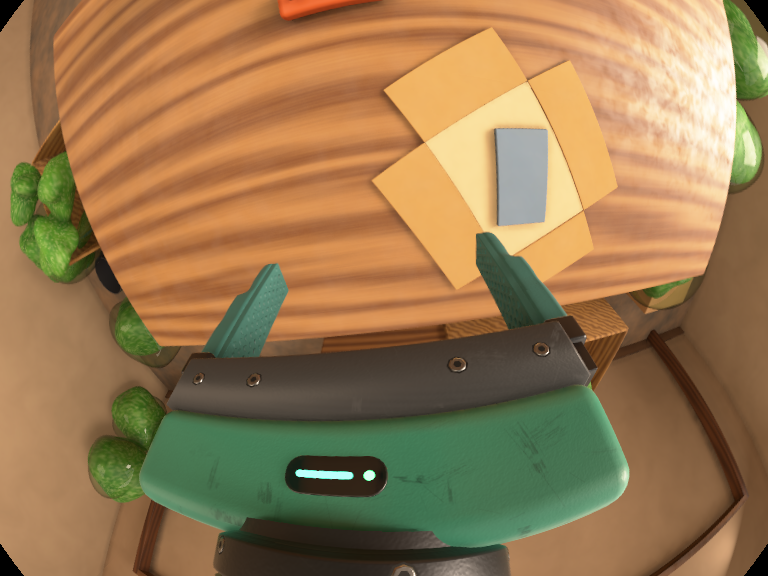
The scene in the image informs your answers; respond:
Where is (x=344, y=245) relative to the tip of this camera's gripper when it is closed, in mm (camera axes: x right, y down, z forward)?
(-54, -48, 250)

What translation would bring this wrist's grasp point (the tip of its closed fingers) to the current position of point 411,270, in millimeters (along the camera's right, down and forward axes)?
(47, -13, 274)

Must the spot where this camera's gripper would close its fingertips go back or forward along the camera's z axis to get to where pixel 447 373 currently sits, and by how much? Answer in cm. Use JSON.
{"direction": "back", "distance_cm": 9.5}

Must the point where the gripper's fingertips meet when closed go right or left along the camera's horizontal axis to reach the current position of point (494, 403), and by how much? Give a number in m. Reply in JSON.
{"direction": "right", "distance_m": 0.027}

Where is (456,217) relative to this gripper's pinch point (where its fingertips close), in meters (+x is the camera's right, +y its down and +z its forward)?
(0.106, -0.085, 0.219)

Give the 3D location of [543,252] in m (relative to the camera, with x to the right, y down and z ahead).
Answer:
(0.259, -0.058, 0.399)

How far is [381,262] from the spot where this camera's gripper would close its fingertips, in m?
0.268

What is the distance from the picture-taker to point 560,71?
0.238m

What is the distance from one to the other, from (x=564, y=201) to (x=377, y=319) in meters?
0.368

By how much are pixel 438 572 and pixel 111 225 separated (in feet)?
2.215

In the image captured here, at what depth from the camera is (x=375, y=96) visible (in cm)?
28.4

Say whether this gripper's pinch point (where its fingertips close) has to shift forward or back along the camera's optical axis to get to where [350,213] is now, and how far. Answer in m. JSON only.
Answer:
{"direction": "forward", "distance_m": 0.222}

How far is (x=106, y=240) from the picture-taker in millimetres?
377

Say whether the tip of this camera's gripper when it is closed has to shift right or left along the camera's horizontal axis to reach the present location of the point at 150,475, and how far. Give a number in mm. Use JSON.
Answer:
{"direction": "left", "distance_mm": 51}

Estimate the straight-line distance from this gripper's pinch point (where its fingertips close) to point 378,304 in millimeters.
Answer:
315

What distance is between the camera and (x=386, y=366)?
6.2 cm

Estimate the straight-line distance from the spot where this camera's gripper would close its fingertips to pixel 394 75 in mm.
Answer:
270

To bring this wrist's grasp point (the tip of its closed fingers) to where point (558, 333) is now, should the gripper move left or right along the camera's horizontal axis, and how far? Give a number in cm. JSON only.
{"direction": "right", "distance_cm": 4.8}

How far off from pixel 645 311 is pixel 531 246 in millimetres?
1426

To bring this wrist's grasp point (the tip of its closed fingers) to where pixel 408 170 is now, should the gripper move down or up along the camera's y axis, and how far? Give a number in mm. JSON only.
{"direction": "up", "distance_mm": 137}
